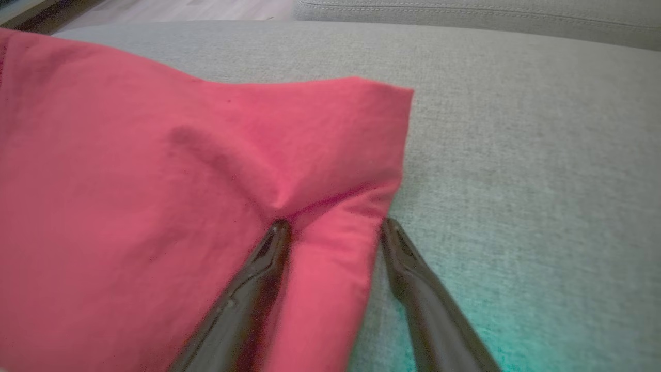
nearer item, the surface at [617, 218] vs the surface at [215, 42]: The surface at [617, 218].
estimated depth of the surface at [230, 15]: 1.140 m.
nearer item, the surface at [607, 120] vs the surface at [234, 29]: The surface at [607, 120].
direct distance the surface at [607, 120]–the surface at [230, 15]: 1.452 m.
